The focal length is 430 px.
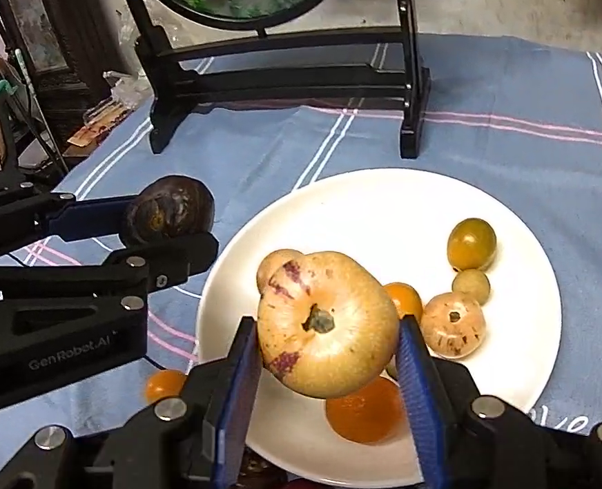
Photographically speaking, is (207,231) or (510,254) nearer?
(207,231)

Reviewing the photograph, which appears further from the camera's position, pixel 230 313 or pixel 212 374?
pixel 230 313

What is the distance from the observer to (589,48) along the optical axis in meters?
0.784

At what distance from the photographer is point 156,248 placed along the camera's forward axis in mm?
156

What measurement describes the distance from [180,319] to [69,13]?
1461 mm

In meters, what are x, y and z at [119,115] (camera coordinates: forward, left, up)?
(1.242, 0.593, 0.406)

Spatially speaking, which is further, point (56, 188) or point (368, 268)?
point (56, 188)

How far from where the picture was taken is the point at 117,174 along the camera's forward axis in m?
0.525

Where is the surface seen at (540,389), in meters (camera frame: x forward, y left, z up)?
(0.209, -0.138, -0.087)

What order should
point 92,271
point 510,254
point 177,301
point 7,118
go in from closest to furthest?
point 92,271, point 510,254, point 177,301, point 7,118

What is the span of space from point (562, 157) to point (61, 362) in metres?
0.407

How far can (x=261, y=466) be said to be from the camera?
0.780 feet

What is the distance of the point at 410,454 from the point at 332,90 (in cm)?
39.1

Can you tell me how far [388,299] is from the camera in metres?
0.113

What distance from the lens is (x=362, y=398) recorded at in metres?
0.225

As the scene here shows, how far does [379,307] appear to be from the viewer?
0.357 ft

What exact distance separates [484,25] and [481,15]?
0.096ft

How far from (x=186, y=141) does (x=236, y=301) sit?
295mm

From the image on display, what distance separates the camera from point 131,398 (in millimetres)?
311

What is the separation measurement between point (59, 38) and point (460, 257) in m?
1.635

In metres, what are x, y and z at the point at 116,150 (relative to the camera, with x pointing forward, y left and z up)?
(0.560, 0.267, 0.130)

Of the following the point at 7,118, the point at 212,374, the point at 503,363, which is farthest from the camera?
the point at 7,118

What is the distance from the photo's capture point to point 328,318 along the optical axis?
0.108 metres
